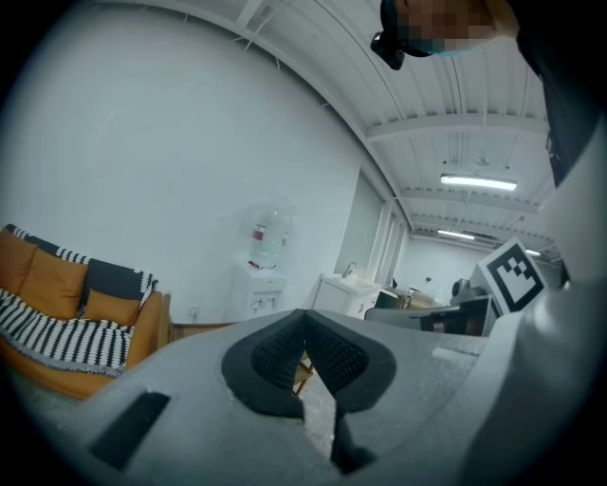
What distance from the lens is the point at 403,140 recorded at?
1.668m

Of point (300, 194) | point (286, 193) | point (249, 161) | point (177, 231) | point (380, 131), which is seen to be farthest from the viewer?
point (380, 131)

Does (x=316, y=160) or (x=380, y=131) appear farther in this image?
(x=380, y=131)

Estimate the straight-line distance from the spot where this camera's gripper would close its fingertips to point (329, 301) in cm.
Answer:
168.7

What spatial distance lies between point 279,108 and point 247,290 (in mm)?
1572

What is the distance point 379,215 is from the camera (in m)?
3.235

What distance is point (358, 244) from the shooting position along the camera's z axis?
2.611 m

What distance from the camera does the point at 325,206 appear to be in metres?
1.621

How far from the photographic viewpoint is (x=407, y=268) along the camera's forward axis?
15.850 ft

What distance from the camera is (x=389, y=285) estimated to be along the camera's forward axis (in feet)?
13.999

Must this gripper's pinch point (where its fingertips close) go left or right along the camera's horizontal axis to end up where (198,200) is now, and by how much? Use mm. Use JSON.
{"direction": "left", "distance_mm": 724}

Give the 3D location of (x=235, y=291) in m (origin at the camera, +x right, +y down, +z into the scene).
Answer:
(-0.528, 0.394, 1.011)

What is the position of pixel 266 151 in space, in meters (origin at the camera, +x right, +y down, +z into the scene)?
(-0.310, -0.750, 1.065)

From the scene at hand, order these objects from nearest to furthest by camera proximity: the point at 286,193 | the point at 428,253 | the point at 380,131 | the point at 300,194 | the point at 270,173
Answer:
1. the point at 270,173
2. the point at 286,193
3. the point at 300,194
4. the point at 380,131
5. the point at 428,253

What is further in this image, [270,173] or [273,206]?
[270,173]

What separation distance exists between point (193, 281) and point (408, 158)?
3363 millimetres

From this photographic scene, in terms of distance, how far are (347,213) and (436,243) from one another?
5020 millimetres

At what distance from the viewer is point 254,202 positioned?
3.564 feet

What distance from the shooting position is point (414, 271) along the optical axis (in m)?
4.639

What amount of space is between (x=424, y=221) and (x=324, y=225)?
4.399 metres

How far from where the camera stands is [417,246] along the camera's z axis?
477.6 centimetres

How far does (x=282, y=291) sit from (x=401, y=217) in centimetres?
446.0

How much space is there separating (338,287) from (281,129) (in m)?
1.729

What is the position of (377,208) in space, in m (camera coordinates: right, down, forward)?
(1.676, -0.753, 3.052)

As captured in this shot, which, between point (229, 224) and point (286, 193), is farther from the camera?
point (286, 193)

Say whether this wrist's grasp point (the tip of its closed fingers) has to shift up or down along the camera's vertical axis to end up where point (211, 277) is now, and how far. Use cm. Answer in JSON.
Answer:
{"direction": "down", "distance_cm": 22.6}

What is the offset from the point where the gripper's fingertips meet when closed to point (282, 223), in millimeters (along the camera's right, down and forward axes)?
(-164, -177, 893)
